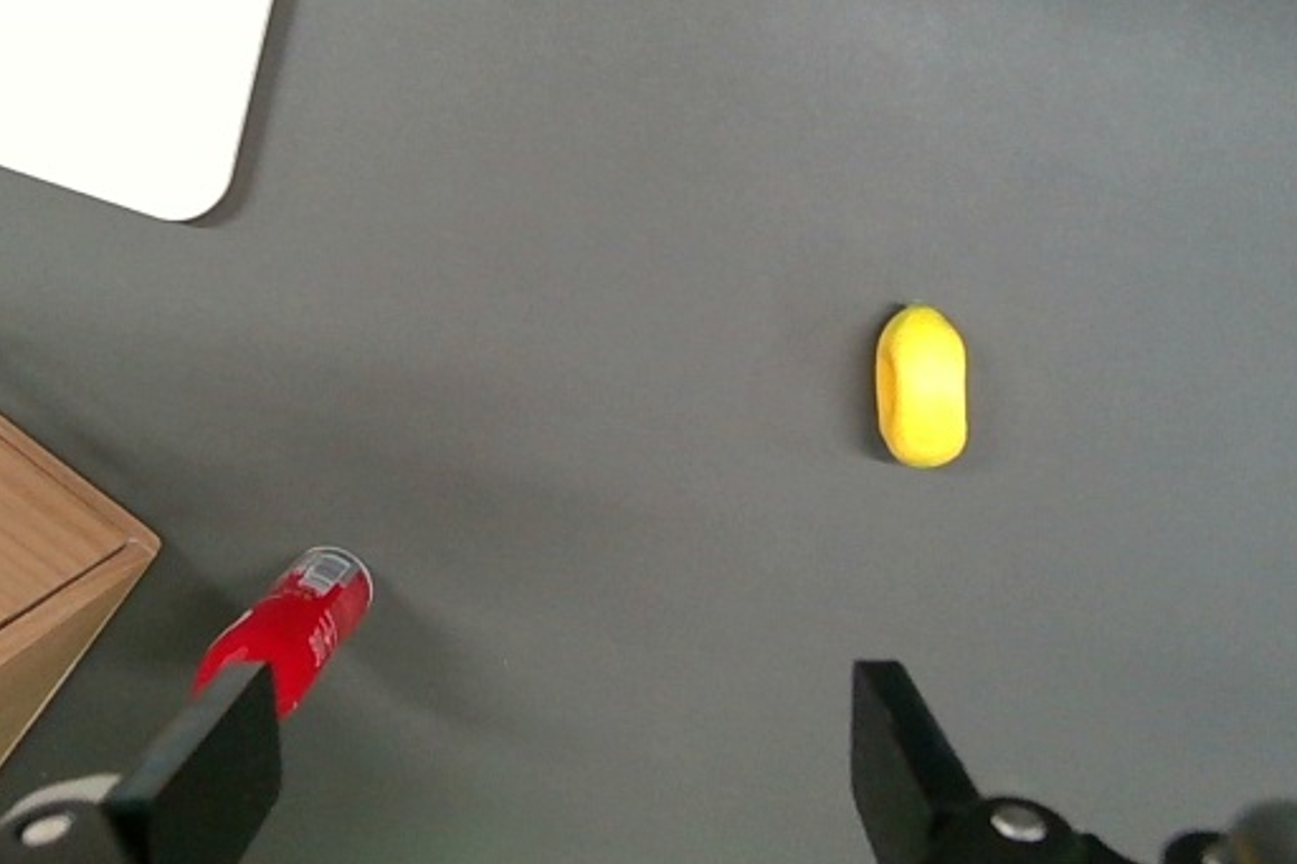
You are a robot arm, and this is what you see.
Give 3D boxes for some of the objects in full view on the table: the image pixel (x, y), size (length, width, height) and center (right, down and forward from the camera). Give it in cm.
- yellow object: [920, 355]; [7.8, 4.1, 5.4]; [13.9, -2.7, 51.8] cm

